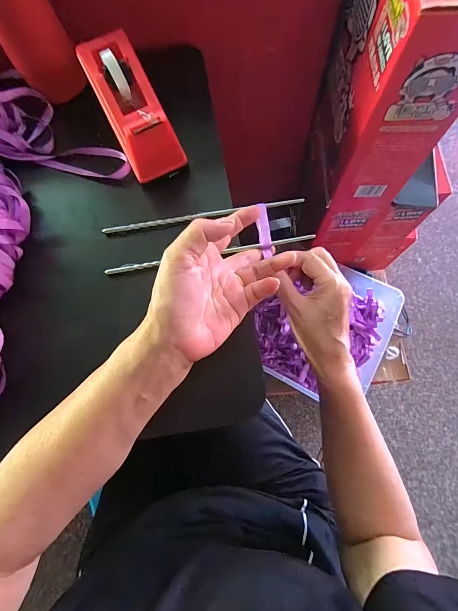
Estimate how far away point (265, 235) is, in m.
0.322
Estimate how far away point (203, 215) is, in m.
0.334
